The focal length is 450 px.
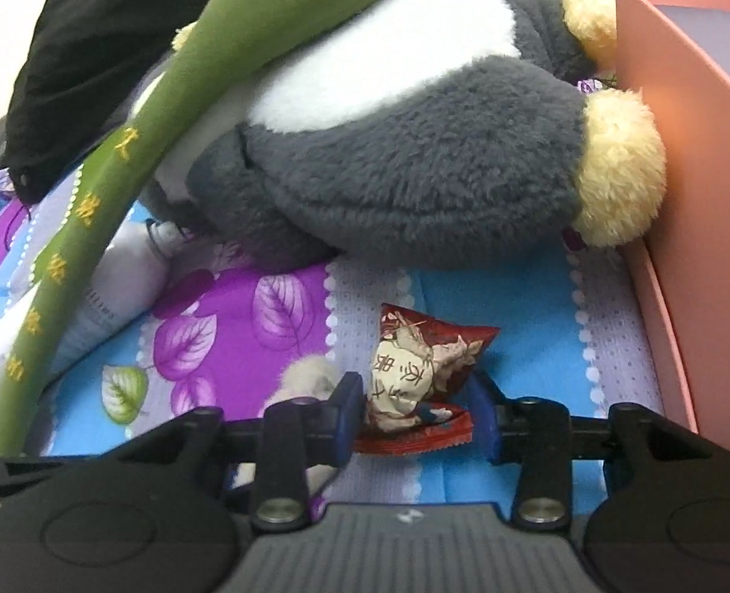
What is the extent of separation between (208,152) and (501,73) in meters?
0.138

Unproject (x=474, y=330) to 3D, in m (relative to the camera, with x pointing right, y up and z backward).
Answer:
(0.040, -0.012, -0.159)

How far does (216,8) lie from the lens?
173 mm

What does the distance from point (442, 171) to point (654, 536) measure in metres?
0.114

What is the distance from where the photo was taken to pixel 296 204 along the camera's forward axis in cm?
17.6

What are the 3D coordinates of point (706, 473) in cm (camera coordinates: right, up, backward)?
(5.8, -3.2, -5.7)

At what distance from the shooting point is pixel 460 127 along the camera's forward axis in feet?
0.432

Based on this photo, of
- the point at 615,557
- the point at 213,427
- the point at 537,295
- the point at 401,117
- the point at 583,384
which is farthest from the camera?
the point at 537,295

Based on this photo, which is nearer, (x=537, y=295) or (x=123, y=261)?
(x=537, y=295)

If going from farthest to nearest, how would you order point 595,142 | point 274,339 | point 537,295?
point 274,339 > point 537,295 > point 595,142

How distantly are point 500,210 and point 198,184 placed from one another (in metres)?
0.147

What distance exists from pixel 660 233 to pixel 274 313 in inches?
6.99

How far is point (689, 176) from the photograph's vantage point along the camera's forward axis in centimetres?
10.3

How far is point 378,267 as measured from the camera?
216 mm

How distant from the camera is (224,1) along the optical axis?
17.0 centimetres

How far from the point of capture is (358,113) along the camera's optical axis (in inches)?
5.93

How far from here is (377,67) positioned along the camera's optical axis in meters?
0.155

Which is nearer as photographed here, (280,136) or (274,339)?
(280,136)

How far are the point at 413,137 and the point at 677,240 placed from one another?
0.310 feet

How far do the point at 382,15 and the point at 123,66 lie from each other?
0.356 m

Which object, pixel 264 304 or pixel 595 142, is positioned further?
pixel 264 304

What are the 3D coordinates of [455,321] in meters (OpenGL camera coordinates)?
(0.040, -0.011, -0.194)

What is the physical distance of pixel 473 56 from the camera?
0.485 ft
